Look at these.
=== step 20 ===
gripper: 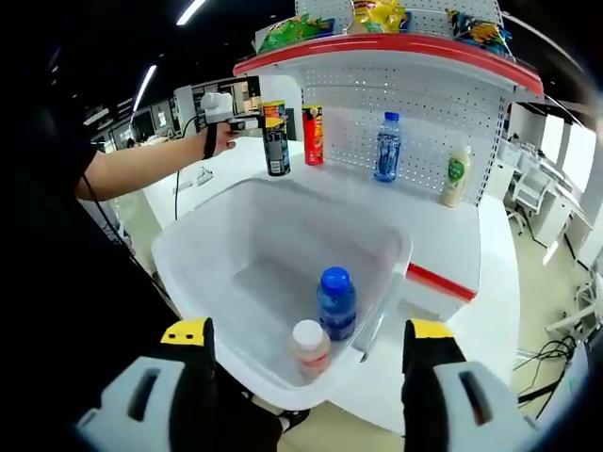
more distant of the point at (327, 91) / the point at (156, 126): the point at (156, 126)
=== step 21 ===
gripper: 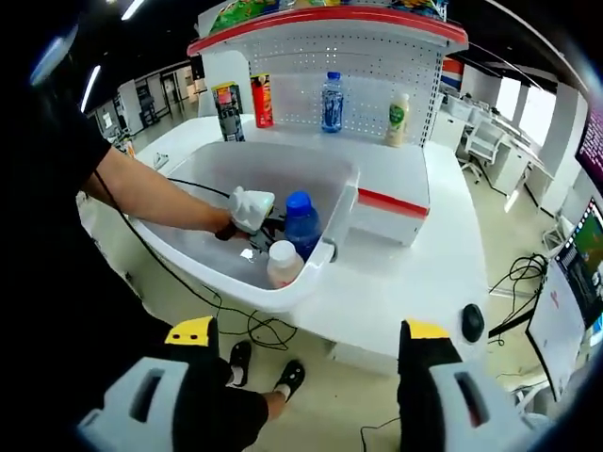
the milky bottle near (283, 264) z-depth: 28.0 cm
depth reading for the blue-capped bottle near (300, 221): 32.2 cm
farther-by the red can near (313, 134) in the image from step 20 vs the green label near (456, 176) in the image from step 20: 21.0 cm
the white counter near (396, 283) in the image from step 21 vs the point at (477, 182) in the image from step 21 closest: the white counter near (396, 283) in the image from step 21
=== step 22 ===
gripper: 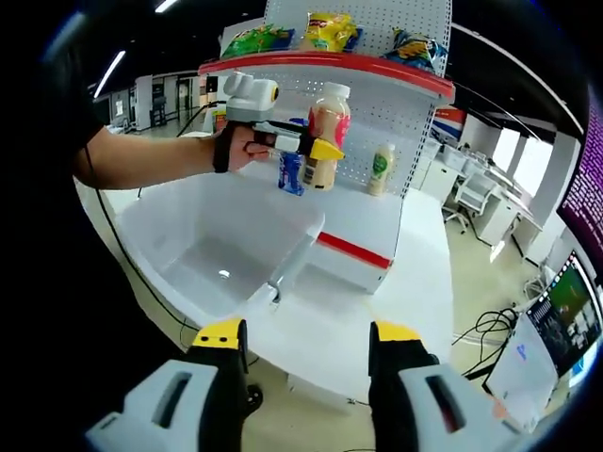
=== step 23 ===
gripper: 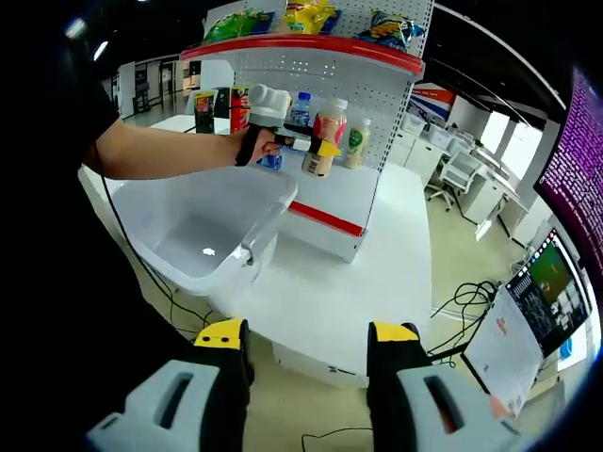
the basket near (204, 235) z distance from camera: 53.7 cm
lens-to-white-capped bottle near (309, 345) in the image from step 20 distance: 22.1 cm
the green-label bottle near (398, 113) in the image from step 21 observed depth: 45.5 cm
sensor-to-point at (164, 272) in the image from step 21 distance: 125.8 cm
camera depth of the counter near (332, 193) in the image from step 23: 50.7 cm
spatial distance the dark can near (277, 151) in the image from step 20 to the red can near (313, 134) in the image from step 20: 17.7 cm
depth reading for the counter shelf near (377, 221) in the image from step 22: 50.1 cm
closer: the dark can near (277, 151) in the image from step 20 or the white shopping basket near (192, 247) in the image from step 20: the white shopping basket
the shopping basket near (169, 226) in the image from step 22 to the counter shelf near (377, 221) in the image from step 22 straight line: 56.6 cm
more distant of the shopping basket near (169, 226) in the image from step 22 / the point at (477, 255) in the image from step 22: the point at (477, 255) in the image from step 22
